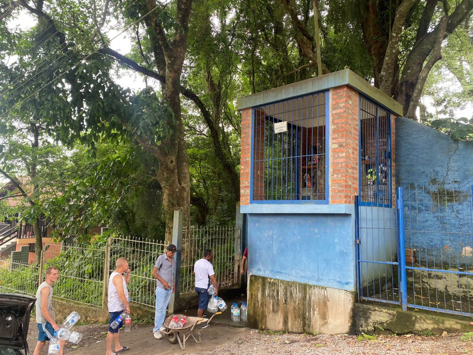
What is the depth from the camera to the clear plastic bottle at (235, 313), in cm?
692.6
